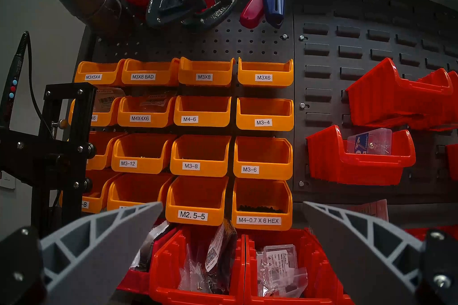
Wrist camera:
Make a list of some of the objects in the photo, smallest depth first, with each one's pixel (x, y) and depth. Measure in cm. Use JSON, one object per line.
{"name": "red plastic bin", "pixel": [134, 281], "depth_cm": 23.7}
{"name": "clear plastic box", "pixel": [378, 141], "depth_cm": 28.5}
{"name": "red plastic bin", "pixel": [329, 160], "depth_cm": 29.7}
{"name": "red plastic bin", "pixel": [380, 97], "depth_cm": 30.5}
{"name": "orange plastic bin", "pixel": [93, 202], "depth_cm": 34.1}
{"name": "orange plastic bin", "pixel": [135, 72], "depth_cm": 36.7}
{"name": "orange plastic bin", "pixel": [96, 74], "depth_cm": 37.2}
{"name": "orange plastic bin", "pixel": [129, 190], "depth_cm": 37.8}
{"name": "orange plastic bin", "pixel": [103, 142], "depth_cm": 39.3}
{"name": "orange plastic bin", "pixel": [256, 157], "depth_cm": 39.4}
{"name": "orange plastic bin", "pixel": [150, 153], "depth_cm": 40.0}

